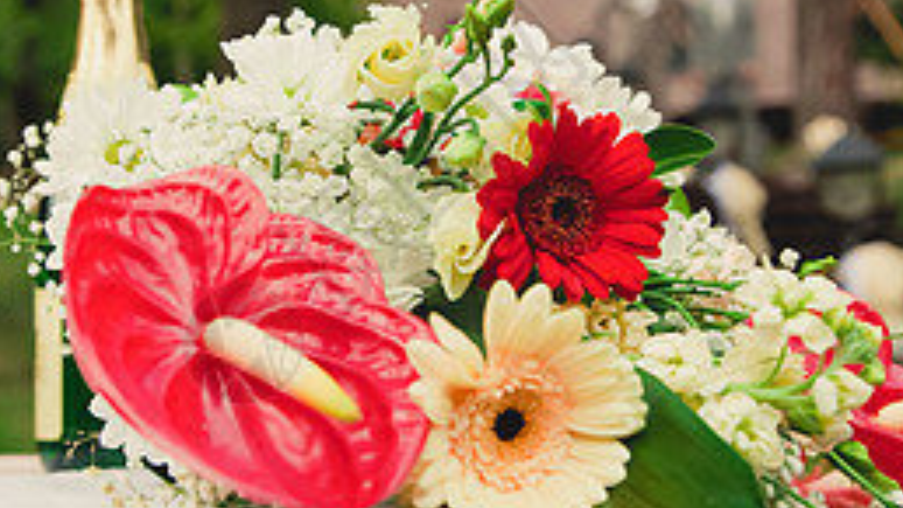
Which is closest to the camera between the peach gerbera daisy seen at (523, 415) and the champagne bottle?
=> Of the champagne bottle and the peach gerbera daisy seen at (523, 415), the one nearer the lens is the peach gerbera daisy.
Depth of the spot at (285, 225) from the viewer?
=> Relative to the camera, the spot at (285, 225) sits at a depth of 101.4 centimetres.
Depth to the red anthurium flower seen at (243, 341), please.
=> As far as I can tell, the red anthurium flower seen at (243, 341) is 96.4 centimetres from the camera.
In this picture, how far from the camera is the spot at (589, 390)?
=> The range from the camera to the spot at (589, 390) is 96.5 centimetres.
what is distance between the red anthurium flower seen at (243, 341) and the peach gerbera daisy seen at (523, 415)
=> The distance from the red anthurium flower seen at (243, 341) to the peach gerbera daisy seen at (523, 415) is 11.4 centimetres.
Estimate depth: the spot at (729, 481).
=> The distance from the camera to the spot at (729, 481) comes out to 93.0 centimetres.
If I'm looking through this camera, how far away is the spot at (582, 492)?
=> In this image, the depth of the spot at (582, 492) is roughly 94.2 centimetres.
